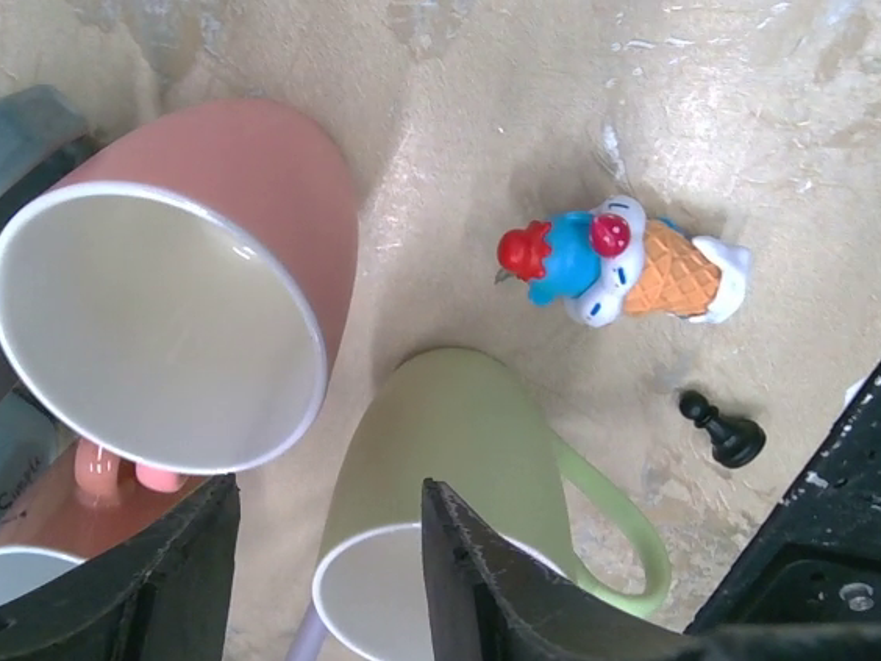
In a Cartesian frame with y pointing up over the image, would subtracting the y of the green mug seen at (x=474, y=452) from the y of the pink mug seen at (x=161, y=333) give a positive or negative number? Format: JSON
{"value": "positive"}

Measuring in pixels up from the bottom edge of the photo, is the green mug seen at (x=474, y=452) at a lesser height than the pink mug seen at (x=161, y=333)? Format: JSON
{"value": "yes"}

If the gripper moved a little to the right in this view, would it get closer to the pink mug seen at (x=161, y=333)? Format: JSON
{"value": "no"}

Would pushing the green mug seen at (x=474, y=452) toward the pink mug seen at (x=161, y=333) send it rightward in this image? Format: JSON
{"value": "no"}

